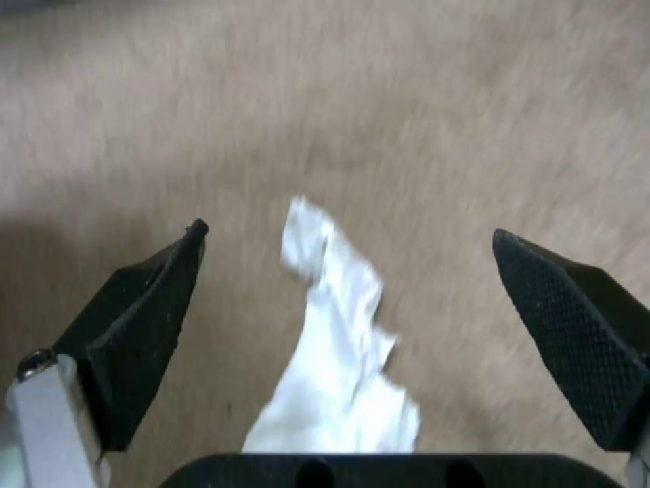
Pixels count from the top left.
the tissue at (x=338, y=340) z-depth = 0.226 metres
line length the spot at pixel (x=472, y=264) to the tissue at (x=338, y=340) = 0.112 metres
3D distance between the spot at pixel (x=192, y=364) and the spot at pixel (x=129, y=384) = 0.161 metres
the spot at pixel (x=230, y=192) depth from viewpoint = 0.281 metres
the spot at pixel (x=521, y=343) distance from viewpoint = 0.226 metres
closest to lens, the spot at pixel (x=472, y=264) or the spot at pixel (x=180, y=432) = the spot at pixel (x=180, y=432)
the spot at pixel (x=192, y=364) depth from viewpoint = 0.230 metres
depth gap the spot at pixel (x=315, y=237) vs the spot at pixel (x=129, y=384) = 0.175 metres
